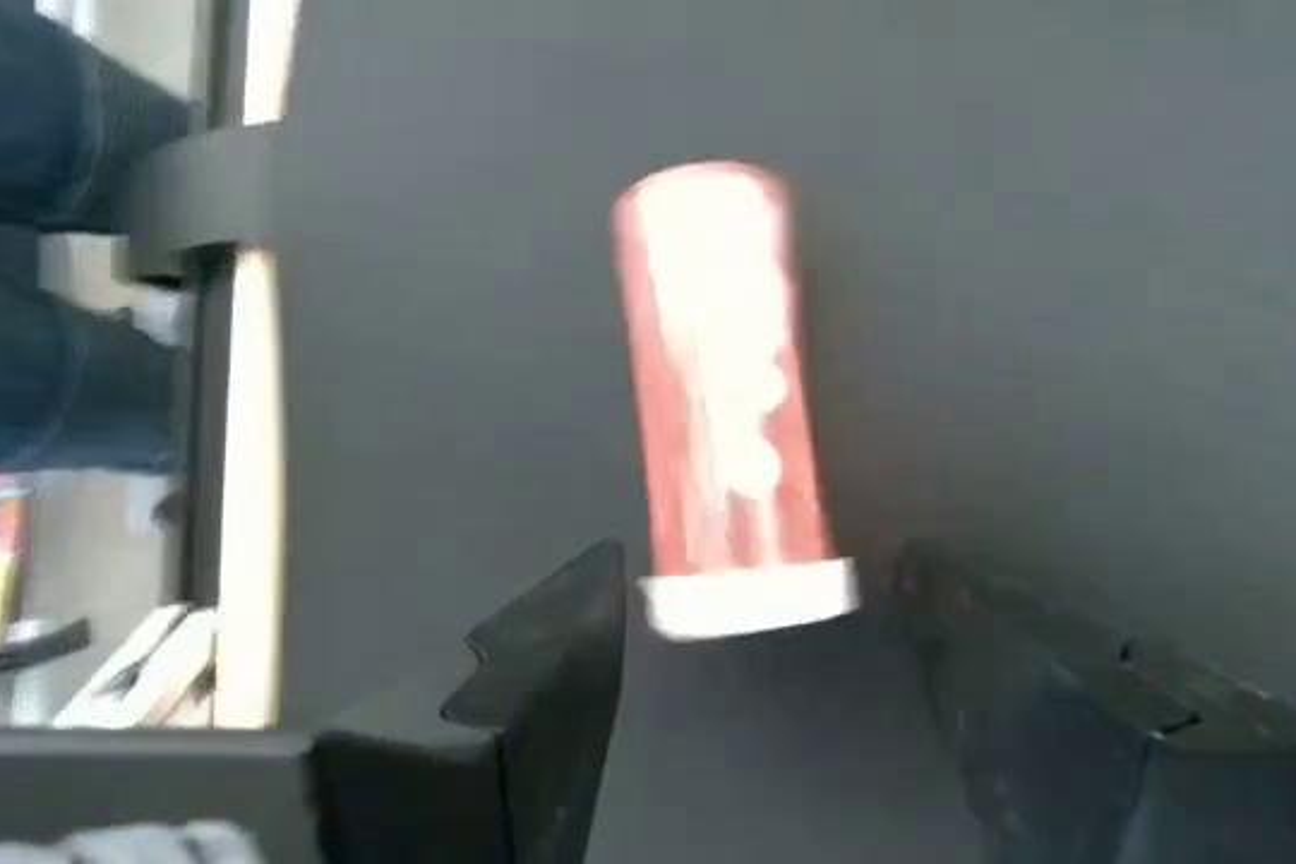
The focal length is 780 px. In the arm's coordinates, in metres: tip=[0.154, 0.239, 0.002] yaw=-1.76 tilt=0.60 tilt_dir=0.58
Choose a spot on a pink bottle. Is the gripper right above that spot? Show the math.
Pink bottle: pixel (718, 382)
Where the gripper would land: (765, 569)
Error right in the image ≈ -0.005 m
Error up in the image ≈ 0.026 m
Image right, in the arm's axes = (cos(yaw), sin(yaw)) = (cos(-1.76), sin(-1.76)) = (-0.188, -0.982)
Image up, in the arm's axes = (-sin(yaw), cos(yaw)) = (0.982, -0.188)
Move = error right * image right + error up * image up = -0.005 * (-0.188, -0.982) + 0.026 * (0.982, -0.188) = (0.026, 0.000) m
Target = tip + move = (0.154, 0.239) + (0.026, 0.000) = (0.180, 0.239) m
Distance to move = sqrt(0.026^2 + 0.000^2) = 0.026 m
Lined up (within 0.02 m)? 0.026 >= 0.02, so no
